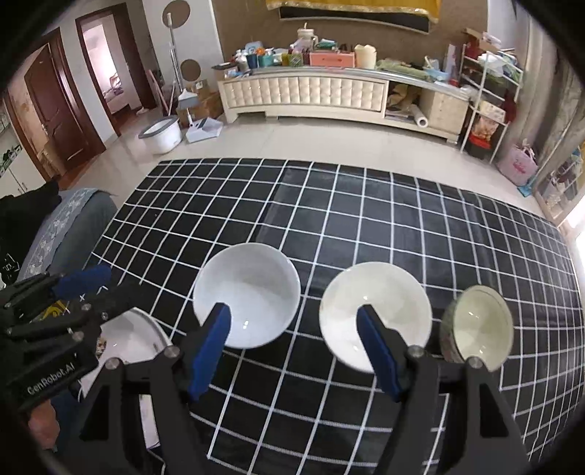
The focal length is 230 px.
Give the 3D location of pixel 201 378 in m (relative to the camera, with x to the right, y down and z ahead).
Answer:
(-0.034, 0.049, 0.069)

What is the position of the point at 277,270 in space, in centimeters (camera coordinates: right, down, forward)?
(-1.7, 2.4, 24.0)

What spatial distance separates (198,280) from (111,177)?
1.953m

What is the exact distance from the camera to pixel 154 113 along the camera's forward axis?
2.179m

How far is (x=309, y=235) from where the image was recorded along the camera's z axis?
318mm

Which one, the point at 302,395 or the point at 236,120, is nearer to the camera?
the point at 302,395

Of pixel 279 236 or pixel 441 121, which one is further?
pixel 441 121

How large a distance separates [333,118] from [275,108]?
41.0 centimetres

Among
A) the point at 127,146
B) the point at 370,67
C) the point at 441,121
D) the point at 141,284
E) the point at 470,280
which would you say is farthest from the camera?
the point at 127,146

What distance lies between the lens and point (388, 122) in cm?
124.2

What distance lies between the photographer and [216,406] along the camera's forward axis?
0.648 feet

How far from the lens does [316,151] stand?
45.80 inches

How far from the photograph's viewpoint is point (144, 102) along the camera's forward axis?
2273 mm

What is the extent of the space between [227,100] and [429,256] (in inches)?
65.31

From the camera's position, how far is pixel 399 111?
1225mm

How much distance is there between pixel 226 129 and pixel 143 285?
1512 mm

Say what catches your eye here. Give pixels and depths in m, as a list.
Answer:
- cream-white bowl (396, 298): 0.222 m
- white bowl (249, 292): 0.254 m
- printed plate (135, 340): 0.217 m
- black grid-patterned tablecloth (366, 205): 0.342 m

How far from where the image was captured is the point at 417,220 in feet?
1.041
